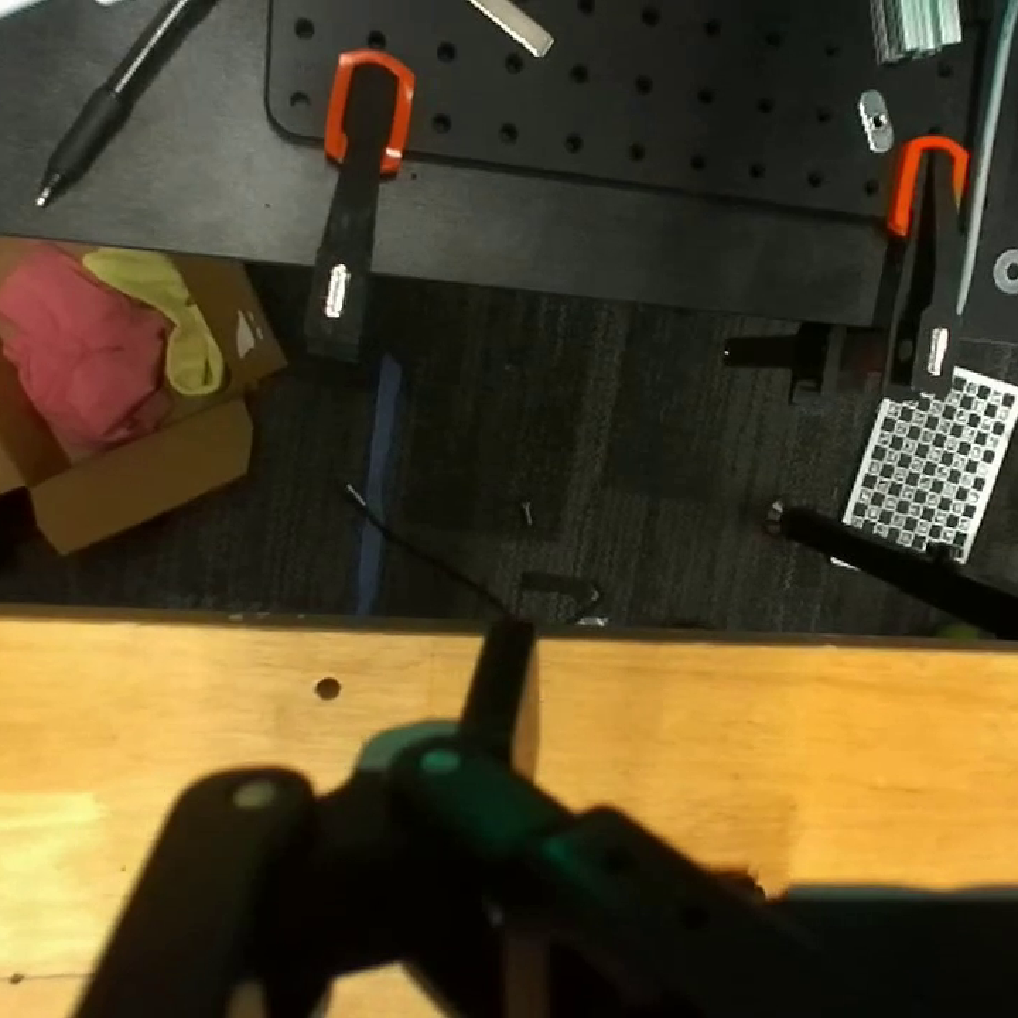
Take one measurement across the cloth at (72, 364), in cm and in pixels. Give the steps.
Actual size ≈ 16.0 cm
Edge pixels: (41, 413), (119, 293)
Size in the image = √((119 − 41)² + (413 − 293)²) = 143 px
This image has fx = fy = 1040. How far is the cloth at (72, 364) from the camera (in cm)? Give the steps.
Depth = focal length × actual size ÷ size in the image = 1040 × 16.0 ÷ 143 = 116.4 cm
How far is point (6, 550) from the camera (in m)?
1.229
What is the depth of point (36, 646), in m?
0.382
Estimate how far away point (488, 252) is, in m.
0.417
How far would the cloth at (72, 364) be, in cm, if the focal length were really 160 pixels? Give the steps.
Depth = focal length × actual size ÷ size in the image = 160 × 16.0 ÷ 143 = 17.9 cm
